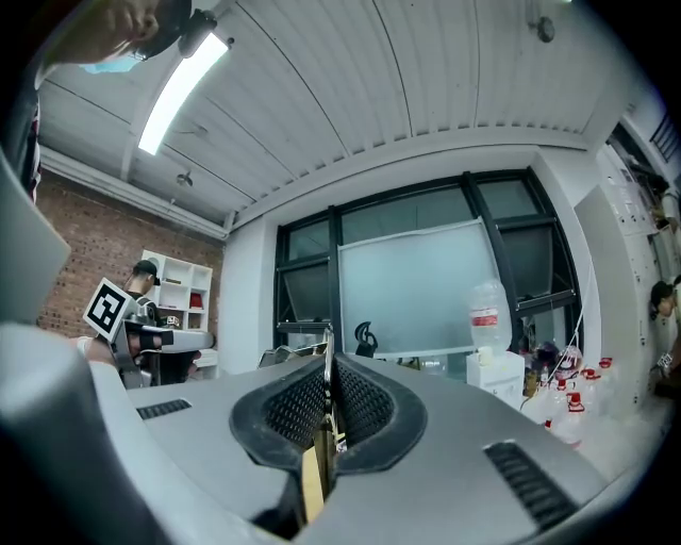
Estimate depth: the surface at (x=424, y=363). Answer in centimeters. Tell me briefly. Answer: The camera is separated from the surface at (x=424, y=363) by 135.2cm.
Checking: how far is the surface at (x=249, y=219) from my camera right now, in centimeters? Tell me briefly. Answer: The distance between the lens and the surface at (x=249, y=219) is 223.2cm.
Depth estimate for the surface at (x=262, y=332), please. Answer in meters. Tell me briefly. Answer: The camera sees the surface at (x=262, y=332) at a depth of 1.830m.
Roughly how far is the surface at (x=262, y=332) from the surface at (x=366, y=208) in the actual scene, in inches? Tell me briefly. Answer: From the surface at (x=262, y=332) to the surface at (x=366, y=208) it is 80.6in.
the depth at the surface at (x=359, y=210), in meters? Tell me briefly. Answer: The distance from the camera to the surface at (x=359, y=210) is 2.001m.
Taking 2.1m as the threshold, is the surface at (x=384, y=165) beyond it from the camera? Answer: no
